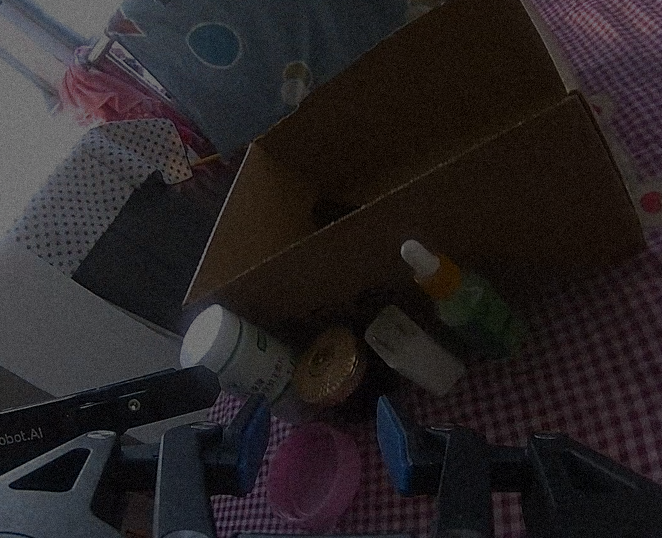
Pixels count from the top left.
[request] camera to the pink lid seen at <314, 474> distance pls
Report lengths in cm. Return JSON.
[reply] {"answer_cm": 29.4}
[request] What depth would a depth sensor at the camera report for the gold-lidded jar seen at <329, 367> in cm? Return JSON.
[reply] {"answer_cm": 28.9}
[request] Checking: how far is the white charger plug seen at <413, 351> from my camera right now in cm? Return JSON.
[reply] {"answer_cm": 24.7}
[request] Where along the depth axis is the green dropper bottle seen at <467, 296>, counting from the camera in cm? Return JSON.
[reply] {"answer_cm": 22.7}
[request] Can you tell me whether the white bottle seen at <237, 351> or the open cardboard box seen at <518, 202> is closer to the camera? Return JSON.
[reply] {"answer": "open cardboard box"}
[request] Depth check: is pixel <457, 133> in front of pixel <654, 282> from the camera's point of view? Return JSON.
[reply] {"answer": false}
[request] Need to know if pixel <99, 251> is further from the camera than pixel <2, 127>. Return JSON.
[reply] {"answer": false}
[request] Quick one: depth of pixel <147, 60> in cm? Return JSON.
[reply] {"answer_cm": 163.4}
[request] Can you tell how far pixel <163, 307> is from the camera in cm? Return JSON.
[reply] {"answer_cm": 126.0}
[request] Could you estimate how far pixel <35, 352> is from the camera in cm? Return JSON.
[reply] {"answer_cm": 87.7}
